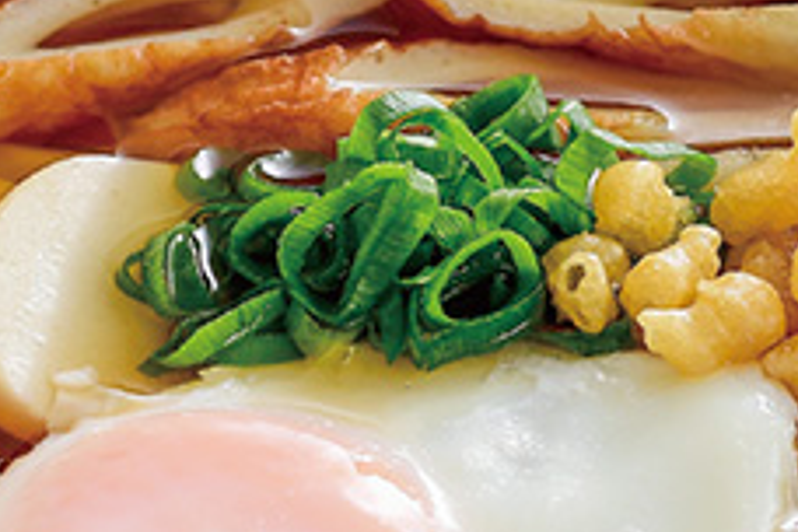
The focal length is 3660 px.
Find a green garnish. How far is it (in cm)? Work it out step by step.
Location: (393, 236)
Edge pixels: (127, 292), (708, 159)
Apparent span = √((708 - 127)² + (292 - 159)²) = 596 px
Physical span ≈ 5.9 cm
Distance = focal length × physical span / apparent span = 3660 × 5.9 / 596 = 36.2 cm
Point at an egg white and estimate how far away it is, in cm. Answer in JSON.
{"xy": [547, 463], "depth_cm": 34.5}
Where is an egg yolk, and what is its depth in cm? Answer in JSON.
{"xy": [222, 516], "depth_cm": 33.7}
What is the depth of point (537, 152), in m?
0.38
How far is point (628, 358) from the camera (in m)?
0.36
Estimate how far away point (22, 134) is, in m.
0.39
